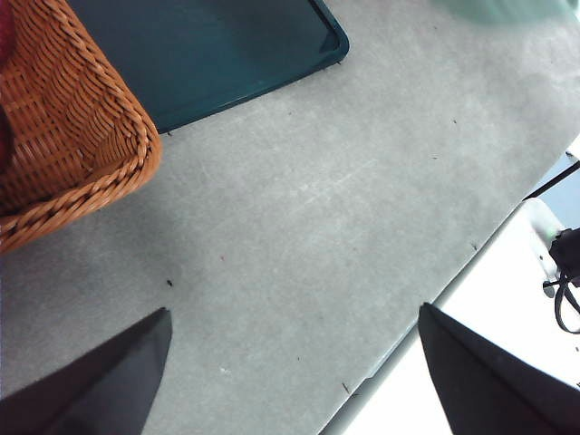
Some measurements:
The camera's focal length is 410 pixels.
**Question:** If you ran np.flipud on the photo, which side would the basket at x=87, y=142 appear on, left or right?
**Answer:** left

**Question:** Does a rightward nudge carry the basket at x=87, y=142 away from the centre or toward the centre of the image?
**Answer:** toward the centre

